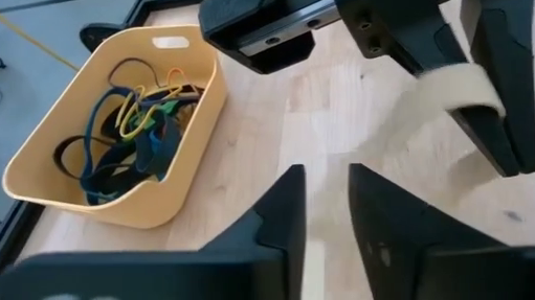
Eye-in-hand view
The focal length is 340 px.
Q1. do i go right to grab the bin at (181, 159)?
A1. no

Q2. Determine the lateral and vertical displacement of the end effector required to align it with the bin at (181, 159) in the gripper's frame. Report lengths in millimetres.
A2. 106 millimetres left, 80 millimetres down

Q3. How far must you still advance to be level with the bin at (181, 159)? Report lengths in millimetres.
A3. 163 millimetres

